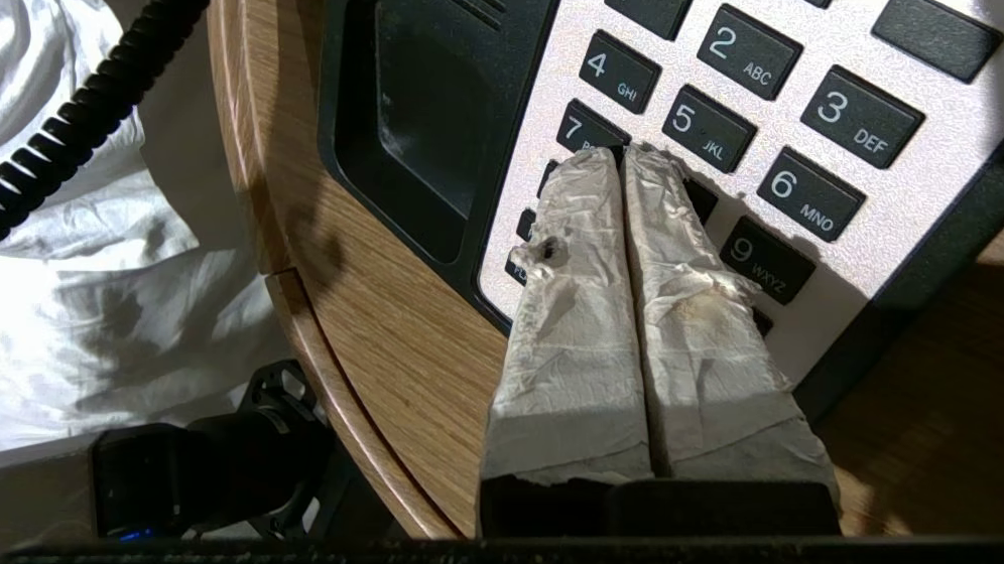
Q1. how long is the thing, the keys
Use a full sentence.
A1. In the real world, the longest dimension of the keys is about 0.6 in.

Q2. What depth does the camera see the keys at? Use a full sentence.
A2. Along the camera's viewing axis, the keys is 4.1 in out.

